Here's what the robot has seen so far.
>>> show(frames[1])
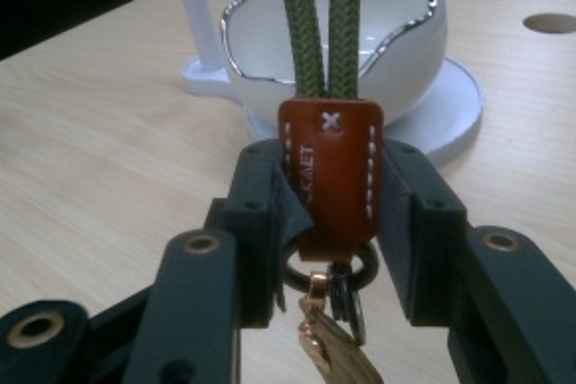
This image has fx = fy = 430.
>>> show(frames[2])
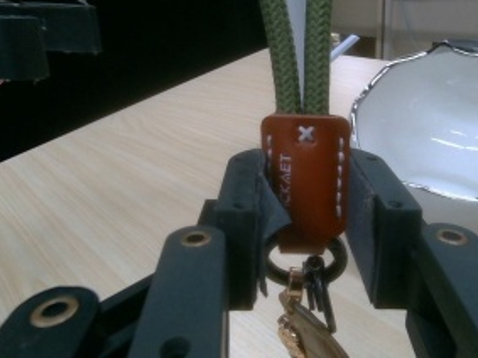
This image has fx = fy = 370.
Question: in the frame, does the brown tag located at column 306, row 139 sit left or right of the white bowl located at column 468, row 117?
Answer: Left.

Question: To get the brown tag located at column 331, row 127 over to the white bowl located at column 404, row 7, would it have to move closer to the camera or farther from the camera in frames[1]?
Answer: Farther.

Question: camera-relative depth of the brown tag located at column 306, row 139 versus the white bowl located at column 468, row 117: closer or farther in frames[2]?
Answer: Closer.

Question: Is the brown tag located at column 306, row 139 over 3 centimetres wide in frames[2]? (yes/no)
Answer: No.

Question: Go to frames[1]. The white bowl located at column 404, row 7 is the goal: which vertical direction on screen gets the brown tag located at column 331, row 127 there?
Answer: Up.

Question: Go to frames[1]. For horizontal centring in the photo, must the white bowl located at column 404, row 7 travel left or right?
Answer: Left.

